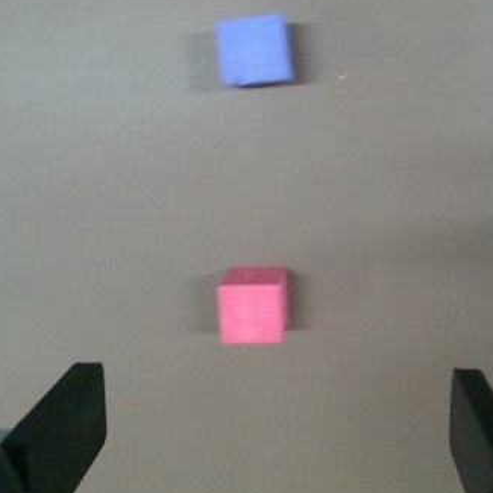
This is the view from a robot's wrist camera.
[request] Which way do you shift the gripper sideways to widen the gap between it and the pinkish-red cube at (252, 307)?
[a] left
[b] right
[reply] b
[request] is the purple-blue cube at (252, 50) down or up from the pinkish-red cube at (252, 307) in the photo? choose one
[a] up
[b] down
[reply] a
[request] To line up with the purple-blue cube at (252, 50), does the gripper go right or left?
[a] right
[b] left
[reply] b
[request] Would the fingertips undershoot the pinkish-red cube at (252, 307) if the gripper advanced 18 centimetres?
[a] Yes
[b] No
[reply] a
